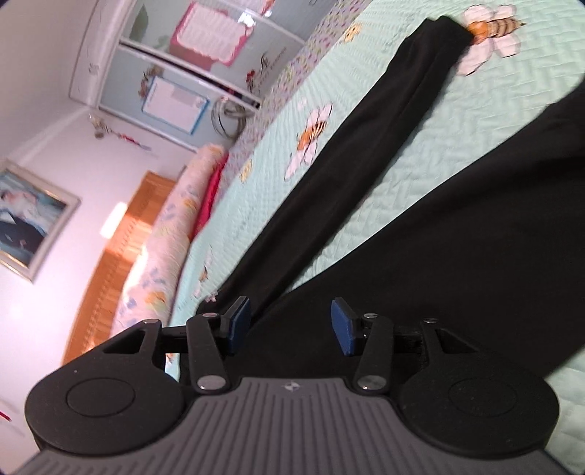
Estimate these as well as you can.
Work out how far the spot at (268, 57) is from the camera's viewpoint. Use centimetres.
around 194.5 cm

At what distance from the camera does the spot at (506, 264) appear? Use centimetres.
around 12.6 cm

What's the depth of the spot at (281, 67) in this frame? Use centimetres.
around 201.8 cm

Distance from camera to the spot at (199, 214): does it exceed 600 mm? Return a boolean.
true

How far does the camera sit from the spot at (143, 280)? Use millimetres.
around 977 mm

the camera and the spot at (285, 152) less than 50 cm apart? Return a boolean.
false

